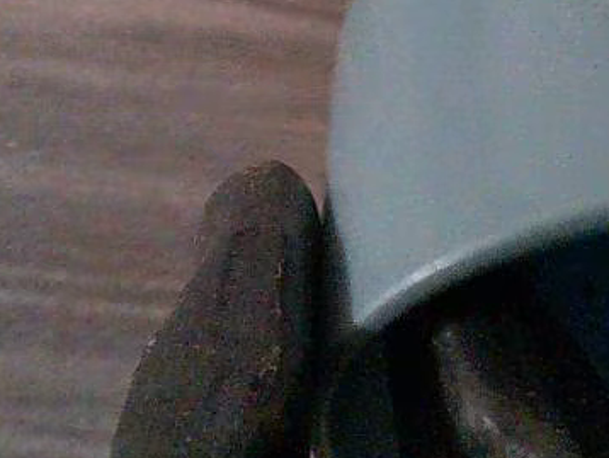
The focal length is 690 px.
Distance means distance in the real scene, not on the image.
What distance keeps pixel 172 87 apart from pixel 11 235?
51 millimetres

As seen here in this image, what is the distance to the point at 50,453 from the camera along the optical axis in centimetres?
11.8

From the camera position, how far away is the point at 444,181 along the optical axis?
6.6 centimetres

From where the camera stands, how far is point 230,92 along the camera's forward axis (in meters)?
0.162

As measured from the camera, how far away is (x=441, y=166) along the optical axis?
0.067 meters

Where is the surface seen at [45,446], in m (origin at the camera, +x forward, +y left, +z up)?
(0.118, 0.044, -0.036)

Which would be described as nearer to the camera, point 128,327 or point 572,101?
point 572,101

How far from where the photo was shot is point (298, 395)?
61 millimetres

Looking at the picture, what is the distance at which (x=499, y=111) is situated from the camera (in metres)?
0.067

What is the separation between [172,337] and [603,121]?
44 mm

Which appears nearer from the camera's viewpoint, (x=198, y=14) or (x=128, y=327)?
(x=128, y=327)

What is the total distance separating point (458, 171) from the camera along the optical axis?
65 millimetres

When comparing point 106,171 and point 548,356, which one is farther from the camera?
point 106,171

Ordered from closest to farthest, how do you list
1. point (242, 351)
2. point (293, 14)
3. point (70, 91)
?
1. point (242, 351)
2. point (70, 91)
3. point (293, 14)

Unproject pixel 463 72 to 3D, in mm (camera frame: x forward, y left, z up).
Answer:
(73, -17, 17)

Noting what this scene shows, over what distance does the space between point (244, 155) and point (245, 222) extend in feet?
0.270

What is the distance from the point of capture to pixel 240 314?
2.48 inches

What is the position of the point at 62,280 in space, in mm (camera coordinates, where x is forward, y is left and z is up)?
(133, 47, -10)

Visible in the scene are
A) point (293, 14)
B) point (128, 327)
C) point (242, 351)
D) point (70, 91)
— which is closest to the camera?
point (242, 351)

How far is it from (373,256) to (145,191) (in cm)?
8.8

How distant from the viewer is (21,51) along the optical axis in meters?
0.156

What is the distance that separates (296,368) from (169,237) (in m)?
0.085
